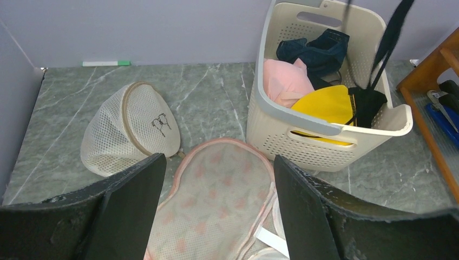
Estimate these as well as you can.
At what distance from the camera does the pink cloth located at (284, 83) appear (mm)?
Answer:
About 474 millimeters.
